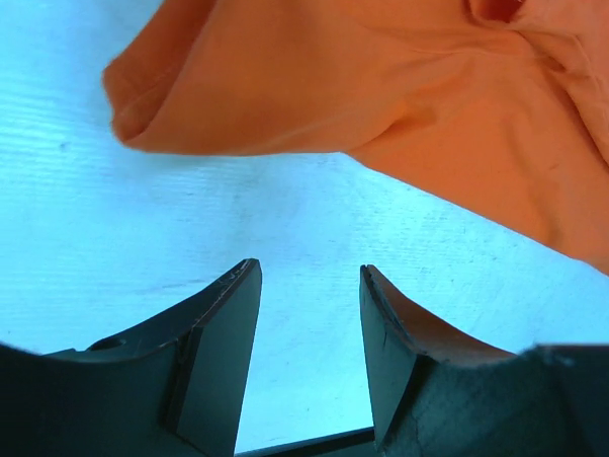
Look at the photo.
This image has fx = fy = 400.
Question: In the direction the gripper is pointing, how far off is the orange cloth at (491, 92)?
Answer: 11.8 cm

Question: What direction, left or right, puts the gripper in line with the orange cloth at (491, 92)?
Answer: right

